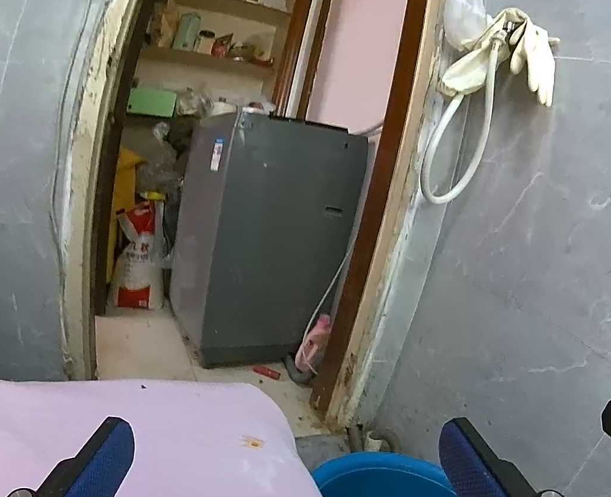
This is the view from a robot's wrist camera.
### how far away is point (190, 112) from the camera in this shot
~1623 millimetres.

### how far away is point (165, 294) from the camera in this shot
~1609 millimetres.

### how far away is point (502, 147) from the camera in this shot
~752 millimetres.

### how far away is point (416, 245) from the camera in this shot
~900 millimetres.

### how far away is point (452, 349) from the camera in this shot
~820 millimetres.

